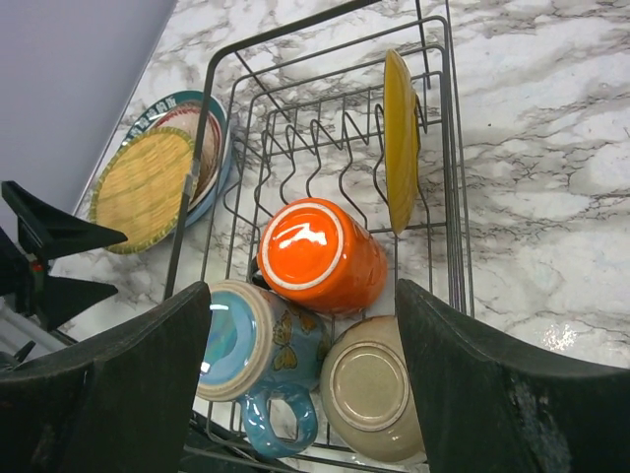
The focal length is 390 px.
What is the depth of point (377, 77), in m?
0.457
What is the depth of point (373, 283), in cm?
32.7
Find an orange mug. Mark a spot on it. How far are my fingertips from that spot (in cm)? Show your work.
Where the fingertips would meet: pixel (301, 289), depth: about 14.9 cm
Orange mug: pixel (318, 258), depth: about 28.8 cm
Forward = object depth - fingertip depth = 28.8 - 14.9 = 13.9 cm
Right of the fingertips: about 0.7 cm
Down from the fingertips: about -0.5 cm
Distance = sqrt(forward^2 + right^2 + down^2) = sqrt(13.9^2 + 0.7^2 + (-0.5)^2) = 13.9 cm
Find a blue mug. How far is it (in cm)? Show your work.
Position in the image: (268, 345)
Edges: (252, 443), (273, 293)
Span in pixels = sqrt((273 - 252)^2 + (443 - 293)^2) = 151 px
True span: about 10.1 cm
Depth = focal length * true span / span in pixels = 390 * 10.1 / 151 = 26.1 cm
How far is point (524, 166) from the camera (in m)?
0.351
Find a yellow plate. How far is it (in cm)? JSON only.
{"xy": [401, 122], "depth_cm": 26.6}
